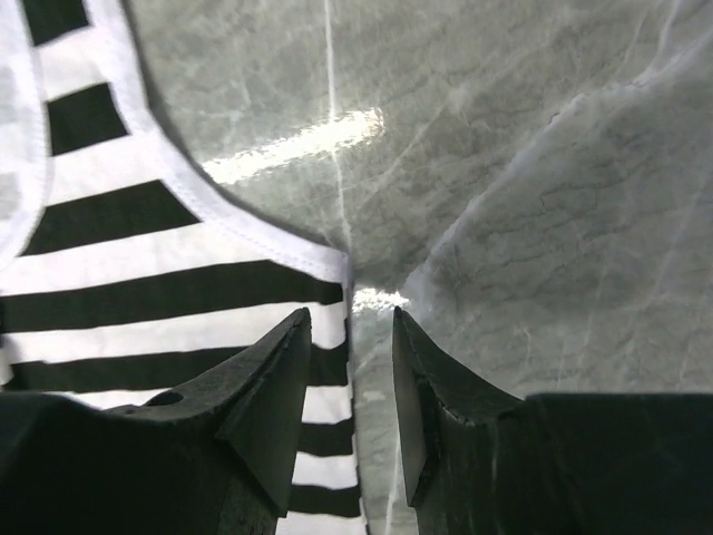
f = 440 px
Of the pair the spot at pixel (347, 93) and the spot at pixel (393, 426), the one farther out is the spot at pixel (393, 426).
Looking through the camera, the spot at pixel (609, 133) is about 13 cm away.
Seen from the camera, the spot at pixel (321, 297) lies at a depth of 17 cm.
The z-distance from the camera to the spot at pixel (234, 435) is 7 cm.
The spot at pixel (284, 324) sits 13 cm from the camera.
